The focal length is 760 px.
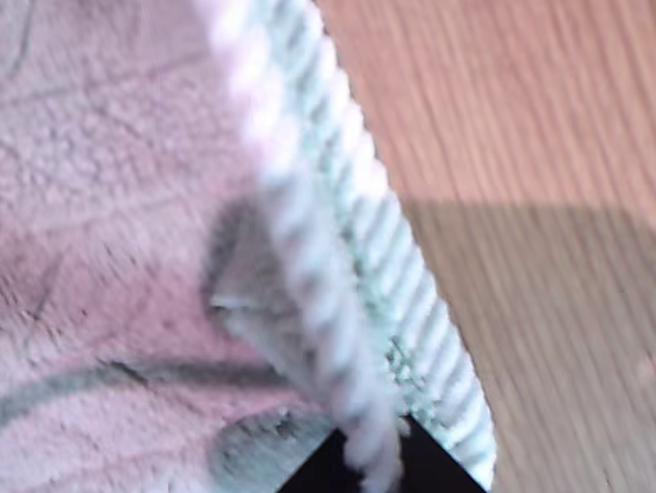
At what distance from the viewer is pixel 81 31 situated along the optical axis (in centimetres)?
12.6

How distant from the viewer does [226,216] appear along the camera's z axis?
0.133 m

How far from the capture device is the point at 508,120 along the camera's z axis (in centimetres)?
14.8

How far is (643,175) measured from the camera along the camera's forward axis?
15.2 centimetres

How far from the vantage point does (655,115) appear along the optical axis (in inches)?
5.96

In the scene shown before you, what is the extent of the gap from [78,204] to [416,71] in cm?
6.6

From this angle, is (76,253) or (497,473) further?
(497,473)

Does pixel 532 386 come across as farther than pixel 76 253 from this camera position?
Yes

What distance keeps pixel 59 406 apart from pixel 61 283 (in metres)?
0.022

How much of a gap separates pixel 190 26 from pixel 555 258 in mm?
82

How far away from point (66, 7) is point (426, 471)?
9.1cm

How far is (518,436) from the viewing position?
15.5 cm

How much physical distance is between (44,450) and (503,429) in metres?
0.088

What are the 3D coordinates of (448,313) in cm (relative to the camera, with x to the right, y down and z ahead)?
(2.4, 1.3, 15.0)

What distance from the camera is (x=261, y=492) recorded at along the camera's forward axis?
0.138 m

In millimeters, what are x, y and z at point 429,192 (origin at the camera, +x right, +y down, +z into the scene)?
(20, -10, 147)

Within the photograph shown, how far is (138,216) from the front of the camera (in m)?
0.132

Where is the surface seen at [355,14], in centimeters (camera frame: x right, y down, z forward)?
(0.5, -4.3, 14.2)

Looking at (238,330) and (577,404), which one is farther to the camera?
(577,404)

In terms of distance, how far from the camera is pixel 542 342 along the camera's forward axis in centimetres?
15.3
